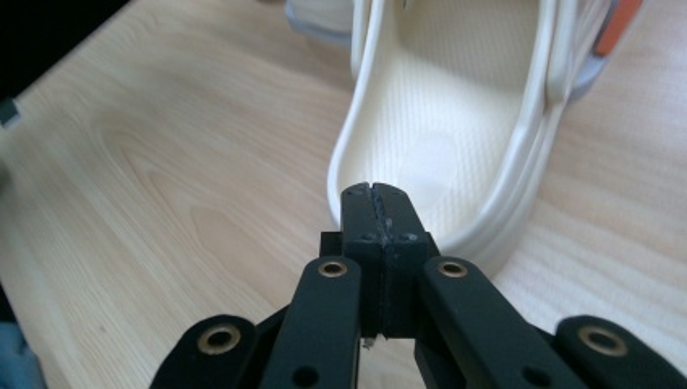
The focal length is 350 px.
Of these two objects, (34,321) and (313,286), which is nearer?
(313,286)

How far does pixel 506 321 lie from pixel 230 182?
208 mm

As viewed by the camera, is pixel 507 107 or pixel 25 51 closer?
pixel 507 107

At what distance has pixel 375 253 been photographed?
7.8 centimetres

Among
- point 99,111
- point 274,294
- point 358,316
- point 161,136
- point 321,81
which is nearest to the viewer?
point 358,316

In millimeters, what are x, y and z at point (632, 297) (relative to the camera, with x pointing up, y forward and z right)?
(-42, 142, 118)

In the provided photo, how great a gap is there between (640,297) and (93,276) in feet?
0.98

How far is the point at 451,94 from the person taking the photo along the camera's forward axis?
7.87 inches

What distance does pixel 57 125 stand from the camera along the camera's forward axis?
0.34 meters

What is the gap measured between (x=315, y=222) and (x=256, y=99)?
0.12 m

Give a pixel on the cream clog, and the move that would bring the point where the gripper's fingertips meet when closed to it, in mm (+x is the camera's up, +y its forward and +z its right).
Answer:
[477, 98], offset (60, 84, 66)

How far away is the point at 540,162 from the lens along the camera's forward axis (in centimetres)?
16.5

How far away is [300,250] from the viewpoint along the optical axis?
0.20 meters

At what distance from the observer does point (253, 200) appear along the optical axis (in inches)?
8.80

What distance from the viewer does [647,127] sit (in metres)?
0.17

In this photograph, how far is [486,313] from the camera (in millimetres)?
59

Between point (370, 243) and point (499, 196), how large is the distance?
82 mm

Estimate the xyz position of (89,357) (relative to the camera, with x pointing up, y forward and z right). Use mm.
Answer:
(-95, 202, -147)
